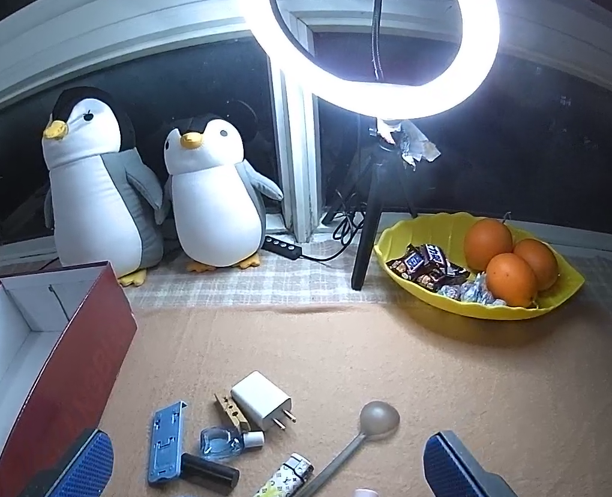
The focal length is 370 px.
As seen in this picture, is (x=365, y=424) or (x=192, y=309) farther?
(x=192, y=309)

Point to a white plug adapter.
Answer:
[263, 401]

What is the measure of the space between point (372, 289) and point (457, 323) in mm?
117

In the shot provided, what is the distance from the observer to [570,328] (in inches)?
15.57

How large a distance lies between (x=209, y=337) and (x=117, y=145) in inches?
11.38

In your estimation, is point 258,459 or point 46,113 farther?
point 46,113

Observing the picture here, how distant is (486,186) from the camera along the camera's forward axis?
571 mm

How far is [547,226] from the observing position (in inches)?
23.19

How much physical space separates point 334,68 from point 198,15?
0.636 ft

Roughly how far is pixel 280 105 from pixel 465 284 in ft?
1.092

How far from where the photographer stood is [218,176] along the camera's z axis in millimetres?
453

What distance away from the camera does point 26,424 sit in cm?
19.3

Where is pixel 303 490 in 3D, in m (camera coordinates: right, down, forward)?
(0.002, 0.188, 0.247)

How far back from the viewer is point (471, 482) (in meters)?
0.072

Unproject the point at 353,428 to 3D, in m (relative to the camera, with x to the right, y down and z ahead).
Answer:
(0.045, 0.157, 0.299)

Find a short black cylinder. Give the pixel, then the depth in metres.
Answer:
(209, 473), 0.250 metres

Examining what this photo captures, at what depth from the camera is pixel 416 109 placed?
0.359 metres

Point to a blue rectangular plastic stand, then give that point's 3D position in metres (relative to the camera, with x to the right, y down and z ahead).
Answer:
(165, 441), at (-0.122, 0.165, 0.273)

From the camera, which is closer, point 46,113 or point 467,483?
point 467,483

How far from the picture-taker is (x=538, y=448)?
0.863 ft

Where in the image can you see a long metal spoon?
(335,464)

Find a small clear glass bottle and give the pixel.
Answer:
(230,441)

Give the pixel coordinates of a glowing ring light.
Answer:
[368, 11]
